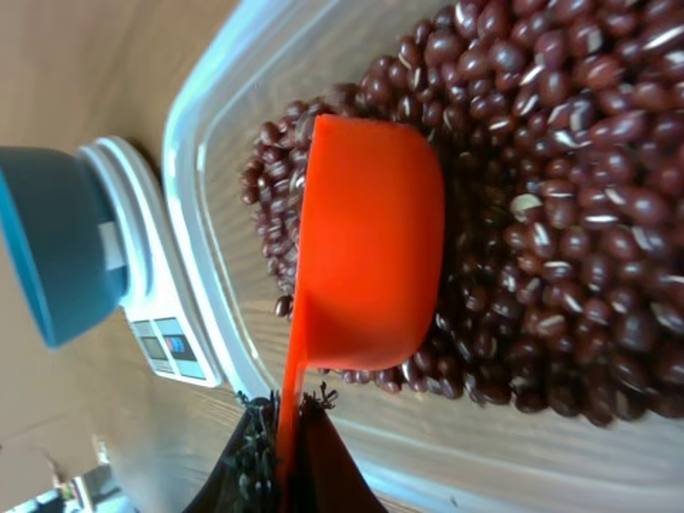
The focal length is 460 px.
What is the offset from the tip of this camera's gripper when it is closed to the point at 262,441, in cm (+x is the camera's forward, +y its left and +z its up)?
(-2.3, 0.3, 0.6)

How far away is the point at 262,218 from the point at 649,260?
0.383ft

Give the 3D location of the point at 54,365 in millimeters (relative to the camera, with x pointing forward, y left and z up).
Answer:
(996, 656, -250)

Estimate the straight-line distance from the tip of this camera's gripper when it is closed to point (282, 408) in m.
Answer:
0.016

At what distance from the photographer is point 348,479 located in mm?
62

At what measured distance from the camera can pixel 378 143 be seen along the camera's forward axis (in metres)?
0.102

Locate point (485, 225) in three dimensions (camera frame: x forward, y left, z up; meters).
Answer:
(0.115, -0.034, 0.007)

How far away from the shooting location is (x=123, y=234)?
32.7cm

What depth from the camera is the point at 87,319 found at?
1.088 ft

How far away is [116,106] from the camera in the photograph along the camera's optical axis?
38.1 centimetres

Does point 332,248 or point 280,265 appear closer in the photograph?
point 332,248

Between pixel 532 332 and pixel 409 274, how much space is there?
0.106 ft

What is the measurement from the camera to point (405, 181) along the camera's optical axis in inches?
3.94

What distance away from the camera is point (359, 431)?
242 mm

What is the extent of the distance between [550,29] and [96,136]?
1.522ft

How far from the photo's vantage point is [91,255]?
0.311 meters

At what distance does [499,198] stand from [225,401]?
0.318 m

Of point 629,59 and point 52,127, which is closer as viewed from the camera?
point 629,59

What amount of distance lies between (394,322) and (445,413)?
113 mm

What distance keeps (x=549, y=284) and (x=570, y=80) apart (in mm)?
41

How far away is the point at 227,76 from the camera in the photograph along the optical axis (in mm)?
243

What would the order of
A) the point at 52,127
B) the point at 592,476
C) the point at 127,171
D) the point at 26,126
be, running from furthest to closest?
the point at 26,126
the point at 52,127
the point at 127,171
the point at 592,476

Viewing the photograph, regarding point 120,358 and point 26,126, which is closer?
point 120,358

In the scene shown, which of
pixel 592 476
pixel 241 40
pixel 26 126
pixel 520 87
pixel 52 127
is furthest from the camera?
pixel 26 126

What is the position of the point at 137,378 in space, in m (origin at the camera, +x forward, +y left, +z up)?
(0.587, 0.270, -0.161)

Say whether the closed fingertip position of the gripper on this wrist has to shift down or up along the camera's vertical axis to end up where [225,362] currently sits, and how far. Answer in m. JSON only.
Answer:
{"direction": "down", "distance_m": 0.045}

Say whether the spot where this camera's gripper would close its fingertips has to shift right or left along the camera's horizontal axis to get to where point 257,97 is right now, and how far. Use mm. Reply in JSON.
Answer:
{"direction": "left", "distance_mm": 33}
